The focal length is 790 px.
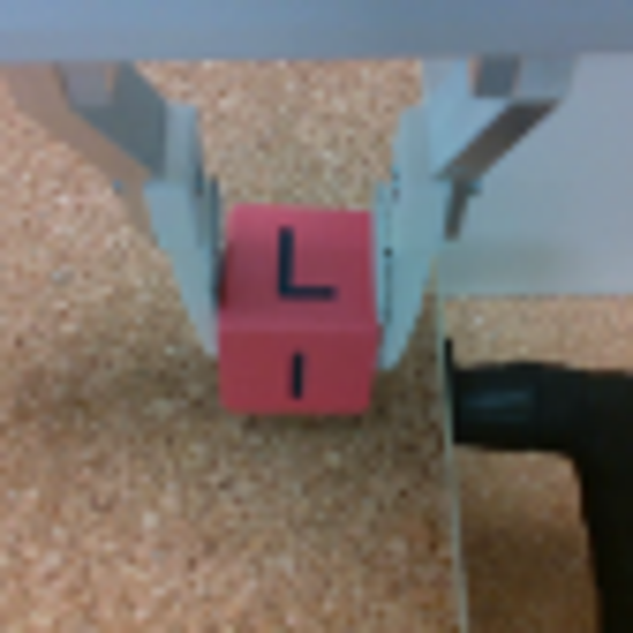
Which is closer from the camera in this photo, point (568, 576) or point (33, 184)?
point (33, 184)

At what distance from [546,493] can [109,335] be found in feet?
0.950

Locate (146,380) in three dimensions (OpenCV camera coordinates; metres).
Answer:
(-0.048, 0.017, 0.216)

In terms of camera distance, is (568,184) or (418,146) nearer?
(418,146)

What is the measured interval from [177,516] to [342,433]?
0.045 meters

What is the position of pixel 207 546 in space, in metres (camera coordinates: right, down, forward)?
(-0.027, 0.054, 0.186)

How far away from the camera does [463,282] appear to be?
510 mm

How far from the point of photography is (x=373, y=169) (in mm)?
260

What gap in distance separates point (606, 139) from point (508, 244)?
86 mm

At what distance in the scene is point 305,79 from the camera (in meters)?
0.291

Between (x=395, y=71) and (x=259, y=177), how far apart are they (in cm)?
7.0

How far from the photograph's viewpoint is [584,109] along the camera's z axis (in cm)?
42.4

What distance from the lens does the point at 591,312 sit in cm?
51.1

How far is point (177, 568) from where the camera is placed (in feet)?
0.603

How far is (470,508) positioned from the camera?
16.96 inches

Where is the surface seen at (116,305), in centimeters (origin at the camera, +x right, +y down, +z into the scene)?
(-6.1, -0.4, 23.3)

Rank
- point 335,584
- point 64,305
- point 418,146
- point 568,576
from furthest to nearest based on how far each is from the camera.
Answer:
point 568,576 → point 64,305 → point 335,584 → point 418,146

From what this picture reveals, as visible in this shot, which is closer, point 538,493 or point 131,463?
point 131,463

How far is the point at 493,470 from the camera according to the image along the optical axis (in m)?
0.441

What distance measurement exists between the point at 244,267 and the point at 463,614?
91mm

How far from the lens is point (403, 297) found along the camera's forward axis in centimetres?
17.2

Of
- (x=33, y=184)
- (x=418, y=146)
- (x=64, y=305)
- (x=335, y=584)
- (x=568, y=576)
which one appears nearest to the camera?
(x=418, y=146)

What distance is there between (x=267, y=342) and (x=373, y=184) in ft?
0.316
